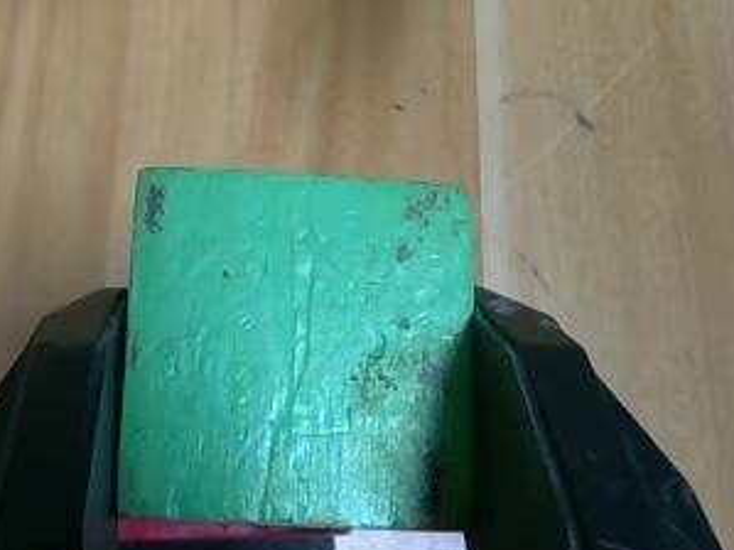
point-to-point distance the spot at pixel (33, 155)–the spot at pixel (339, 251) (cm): 11.0
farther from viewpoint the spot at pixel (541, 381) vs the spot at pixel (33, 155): spot at pixel (33, 155)
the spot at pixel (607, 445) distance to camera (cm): 9.3
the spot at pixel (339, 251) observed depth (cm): 11.2
